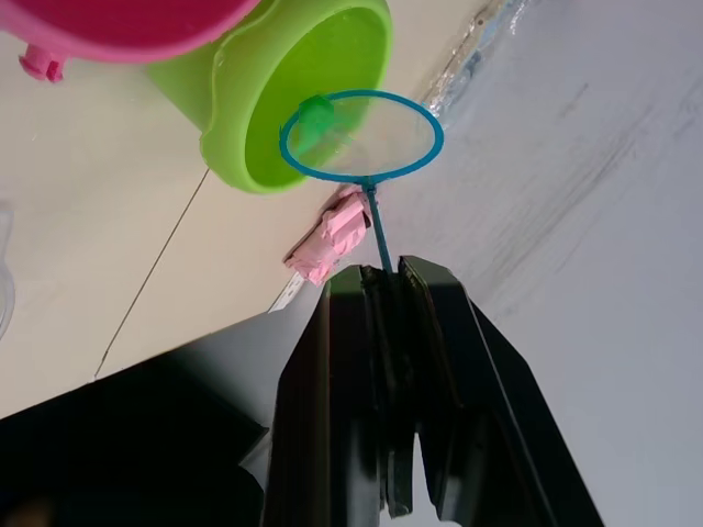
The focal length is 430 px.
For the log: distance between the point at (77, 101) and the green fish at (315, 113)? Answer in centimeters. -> 10.8
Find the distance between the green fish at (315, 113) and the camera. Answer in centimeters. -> 20.4
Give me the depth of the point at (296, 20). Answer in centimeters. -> 15.1
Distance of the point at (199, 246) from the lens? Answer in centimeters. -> 37.8
